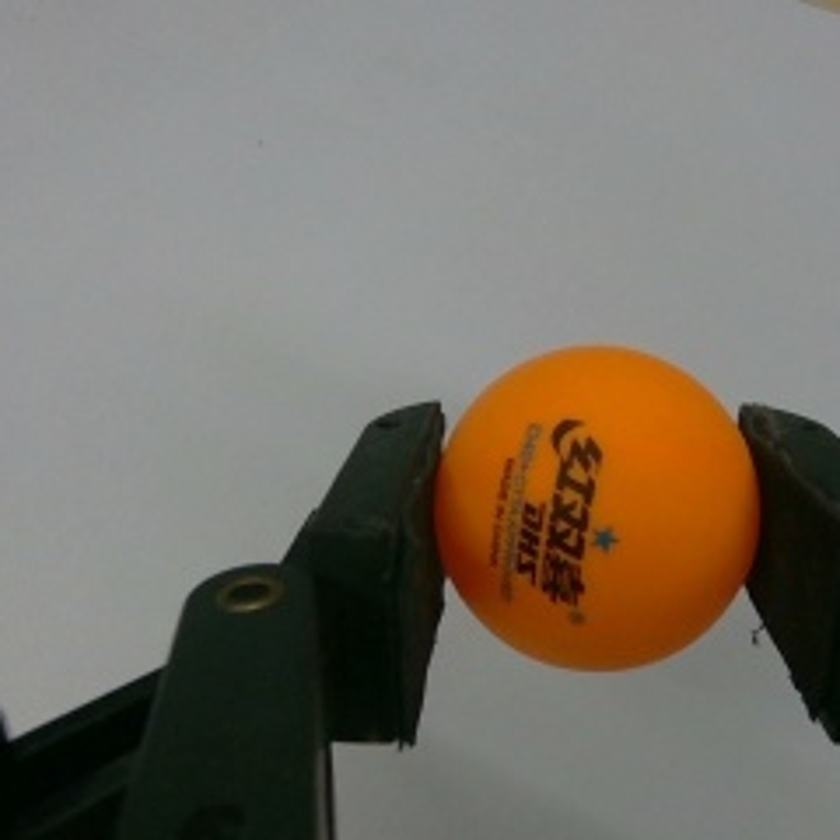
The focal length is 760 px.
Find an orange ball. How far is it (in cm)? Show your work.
Pixel: (596, 498)
Endpoints: (483, 394), (711, 622)
Span in pixels = sqrt((711 - 483)**2 + (622 - 394)**2) = 322 px
True span ~ 3.2 cm
Depth = focal length * true span / span in pixels = 760 * 3.2 / 322 = 7.6 cm
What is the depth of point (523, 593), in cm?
7.2
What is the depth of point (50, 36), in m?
0.28
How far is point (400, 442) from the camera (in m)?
0.08
